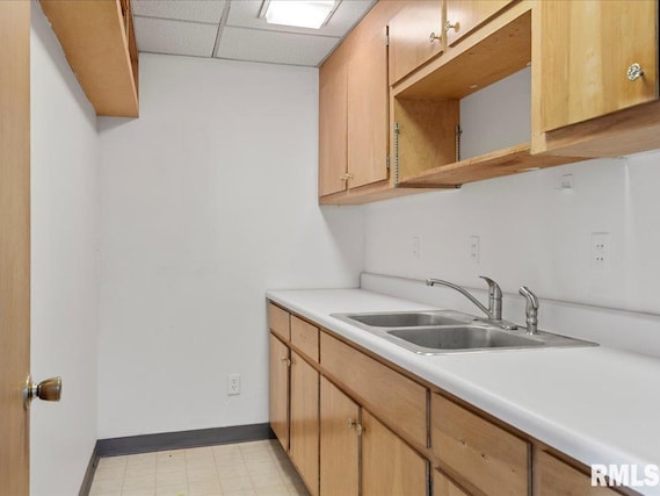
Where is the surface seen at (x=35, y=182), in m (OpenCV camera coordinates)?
(-0.86, -0.19, 1.49)

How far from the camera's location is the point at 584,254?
5.25 feet

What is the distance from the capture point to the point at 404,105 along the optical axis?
7.08 feet

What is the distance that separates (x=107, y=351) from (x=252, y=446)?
0.97 meters

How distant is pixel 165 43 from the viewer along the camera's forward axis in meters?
2.74

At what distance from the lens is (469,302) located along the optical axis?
211cm

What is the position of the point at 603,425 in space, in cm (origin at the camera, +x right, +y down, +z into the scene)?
(42, 27, 82)

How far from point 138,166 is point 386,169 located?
1.46m

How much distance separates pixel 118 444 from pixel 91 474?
333 millimetres

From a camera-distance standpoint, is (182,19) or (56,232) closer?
(56,232)

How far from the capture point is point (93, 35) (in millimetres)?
1750

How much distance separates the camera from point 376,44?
2298 millimetres

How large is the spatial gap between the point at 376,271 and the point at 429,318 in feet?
3.39

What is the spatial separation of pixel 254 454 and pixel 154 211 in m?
1.45

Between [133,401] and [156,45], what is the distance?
194 centimetres

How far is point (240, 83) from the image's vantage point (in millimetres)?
3052

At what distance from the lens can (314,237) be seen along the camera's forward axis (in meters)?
3.20

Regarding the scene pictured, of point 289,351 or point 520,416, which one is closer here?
point 520,416

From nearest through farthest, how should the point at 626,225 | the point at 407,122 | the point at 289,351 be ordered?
the point at 626,225, the point at 407,122, the point at 289,351

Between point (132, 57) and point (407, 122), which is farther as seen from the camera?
point (132, 57)

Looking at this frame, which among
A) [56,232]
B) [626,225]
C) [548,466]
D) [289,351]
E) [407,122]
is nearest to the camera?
[548,466]

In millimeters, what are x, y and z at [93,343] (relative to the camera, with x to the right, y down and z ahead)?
(-1217, 489, 2654)

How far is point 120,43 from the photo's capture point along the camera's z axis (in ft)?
6.01
